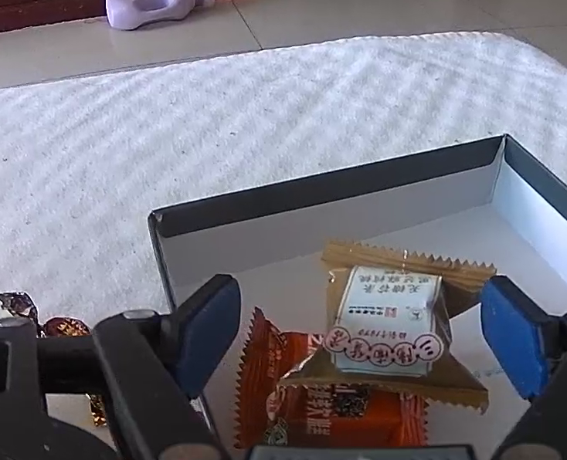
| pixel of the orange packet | (x=333, y=402) |
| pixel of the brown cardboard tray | not in frame |
